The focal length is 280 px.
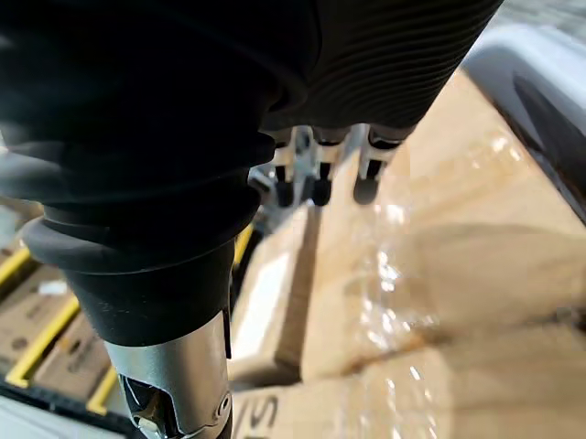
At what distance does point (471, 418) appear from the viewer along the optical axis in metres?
0.089

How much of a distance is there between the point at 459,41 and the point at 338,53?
2.7 centimetres

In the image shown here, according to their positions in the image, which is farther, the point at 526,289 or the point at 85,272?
the point at 526,289

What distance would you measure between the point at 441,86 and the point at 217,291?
85 millimetres

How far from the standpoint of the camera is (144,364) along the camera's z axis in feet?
0.247

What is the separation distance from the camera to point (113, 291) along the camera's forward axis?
6.2 centimetres

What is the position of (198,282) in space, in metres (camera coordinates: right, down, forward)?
(-0.022, 0.012, 0.068)

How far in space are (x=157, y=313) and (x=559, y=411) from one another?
0.410 ft

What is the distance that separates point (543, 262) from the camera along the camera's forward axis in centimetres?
11.0

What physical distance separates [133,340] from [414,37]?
9.8cm

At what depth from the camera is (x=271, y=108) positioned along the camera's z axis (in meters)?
0.071

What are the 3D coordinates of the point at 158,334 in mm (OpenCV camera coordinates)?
(-33, 26, 71)

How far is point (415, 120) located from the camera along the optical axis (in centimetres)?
9.0

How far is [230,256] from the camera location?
0.075m

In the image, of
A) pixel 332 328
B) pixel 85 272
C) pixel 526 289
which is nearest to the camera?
pixel 85 272

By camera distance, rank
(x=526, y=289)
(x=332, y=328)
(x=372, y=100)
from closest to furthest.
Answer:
(x=372, y=100) → (x=526, y=289) → (x=332, y=328)

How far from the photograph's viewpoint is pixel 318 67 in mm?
67

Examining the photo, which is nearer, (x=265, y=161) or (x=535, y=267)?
(x=265, y=161)

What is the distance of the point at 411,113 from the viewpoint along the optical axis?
0.086 meters

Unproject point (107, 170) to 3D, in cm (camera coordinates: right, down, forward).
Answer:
(-3.0, -1.0, 4.6)

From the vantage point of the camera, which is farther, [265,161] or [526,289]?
[526,289]

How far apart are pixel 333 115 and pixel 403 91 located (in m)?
0.020
